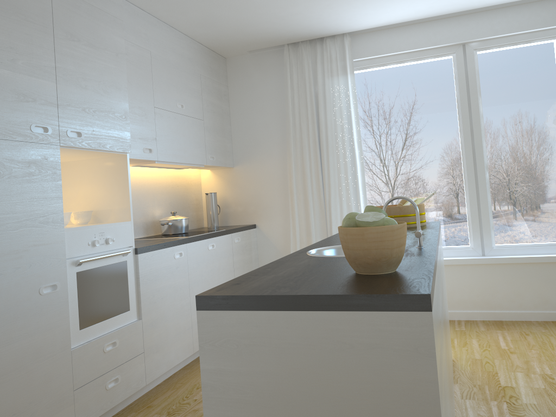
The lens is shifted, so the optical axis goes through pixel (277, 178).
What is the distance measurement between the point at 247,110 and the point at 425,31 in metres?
1.87

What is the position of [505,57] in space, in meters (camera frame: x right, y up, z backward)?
(2.02, 1.07, -4.26)

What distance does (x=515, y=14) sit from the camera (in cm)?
415

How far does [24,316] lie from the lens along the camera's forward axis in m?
2.18

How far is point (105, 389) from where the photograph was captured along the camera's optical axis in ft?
8.66

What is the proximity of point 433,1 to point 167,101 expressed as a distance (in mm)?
2313

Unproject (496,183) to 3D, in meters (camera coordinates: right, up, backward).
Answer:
(1.94, -0.05, -4.26)

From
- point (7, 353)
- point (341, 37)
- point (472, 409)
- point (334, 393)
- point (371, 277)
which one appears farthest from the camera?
point (341, 37)

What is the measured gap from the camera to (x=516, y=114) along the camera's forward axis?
13.8ft

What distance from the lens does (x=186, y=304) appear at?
138 inches

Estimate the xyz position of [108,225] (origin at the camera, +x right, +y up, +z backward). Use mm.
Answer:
(-990, -274, -2812)

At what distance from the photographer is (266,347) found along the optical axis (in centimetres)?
121

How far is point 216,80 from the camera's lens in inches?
189

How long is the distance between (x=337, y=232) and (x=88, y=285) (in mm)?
2472

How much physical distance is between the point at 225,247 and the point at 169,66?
1.61 m

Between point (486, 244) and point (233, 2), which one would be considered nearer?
point (233, 2)

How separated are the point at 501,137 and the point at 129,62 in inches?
125

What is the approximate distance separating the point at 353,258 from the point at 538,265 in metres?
3.36

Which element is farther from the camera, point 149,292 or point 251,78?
point 251,78

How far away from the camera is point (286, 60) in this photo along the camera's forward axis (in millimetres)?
4750

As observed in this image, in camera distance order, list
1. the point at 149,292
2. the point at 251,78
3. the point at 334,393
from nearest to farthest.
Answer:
the point at 334,393 → the point at 149,292 → the point at 251,78

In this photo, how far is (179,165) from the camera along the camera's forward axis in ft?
13.6

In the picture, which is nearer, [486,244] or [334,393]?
[334,393]
